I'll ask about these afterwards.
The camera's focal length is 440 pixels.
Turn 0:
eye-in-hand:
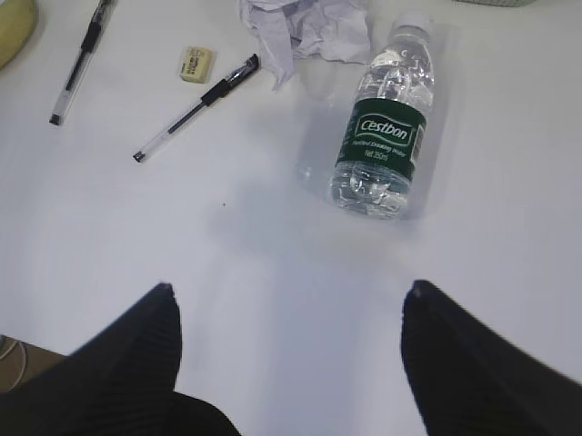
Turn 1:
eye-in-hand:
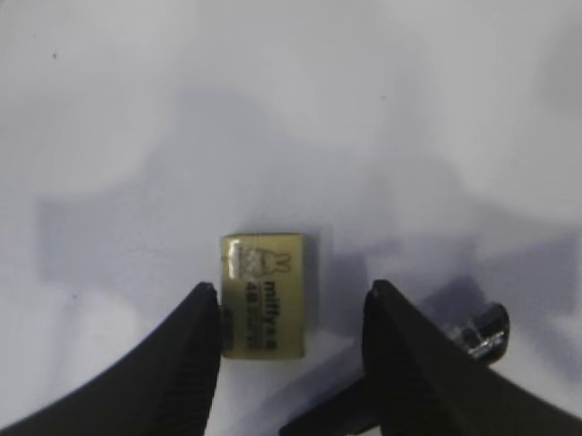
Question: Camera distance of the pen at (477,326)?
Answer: approx. 114 millimetres

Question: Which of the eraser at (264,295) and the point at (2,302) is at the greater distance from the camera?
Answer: the point at (2,302)

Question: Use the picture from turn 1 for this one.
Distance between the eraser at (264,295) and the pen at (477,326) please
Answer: approx. 55 millimetres

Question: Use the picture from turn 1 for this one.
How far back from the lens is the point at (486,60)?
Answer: approx. 119 millimetres

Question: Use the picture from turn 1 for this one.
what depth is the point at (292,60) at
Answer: approx. 125 millimetres

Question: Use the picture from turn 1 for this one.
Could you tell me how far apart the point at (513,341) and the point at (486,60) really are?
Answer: approx. 75 millimetres

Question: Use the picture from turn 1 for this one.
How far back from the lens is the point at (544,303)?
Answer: approx. 119 millimetres

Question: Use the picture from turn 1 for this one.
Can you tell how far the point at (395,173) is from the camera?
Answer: approx. 122 millimetres

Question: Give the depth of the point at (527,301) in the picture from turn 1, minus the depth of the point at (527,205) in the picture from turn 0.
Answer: -242 millimetres

